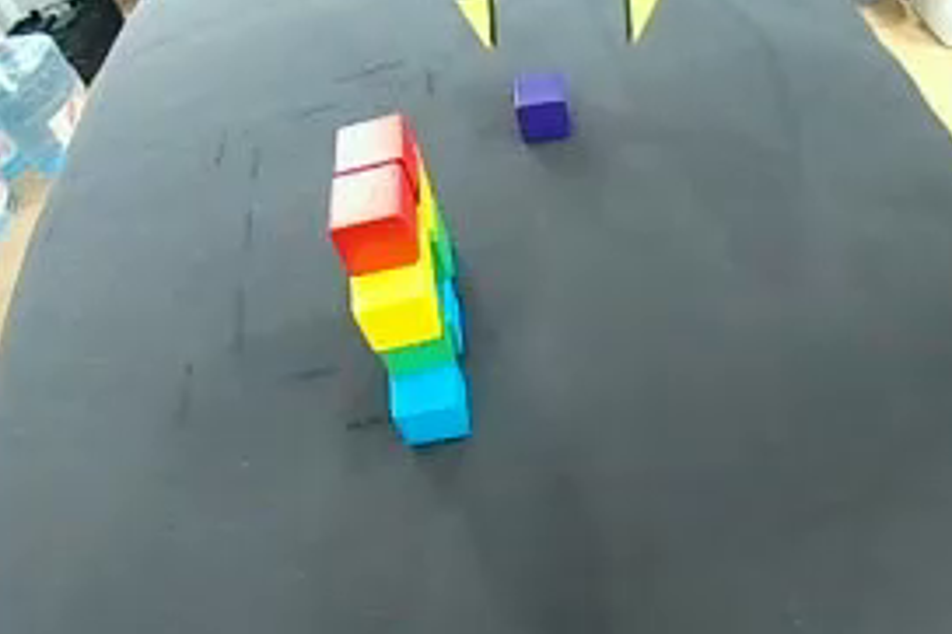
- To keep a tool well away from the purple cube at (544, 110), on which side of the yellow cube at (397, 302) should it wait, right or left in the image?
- Left.
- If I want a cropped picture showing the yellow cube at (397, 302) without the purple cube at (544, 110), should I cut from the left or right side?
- Right.
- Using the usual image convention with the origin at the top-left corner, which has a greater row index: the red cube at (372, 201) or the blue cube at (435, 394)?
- The blue cube.
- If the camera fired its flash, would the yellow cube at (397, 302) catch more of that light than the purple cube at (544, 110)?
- Yes.
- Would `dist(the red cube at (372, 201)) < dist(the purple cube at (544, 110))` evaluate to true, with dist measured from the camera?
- Yes.
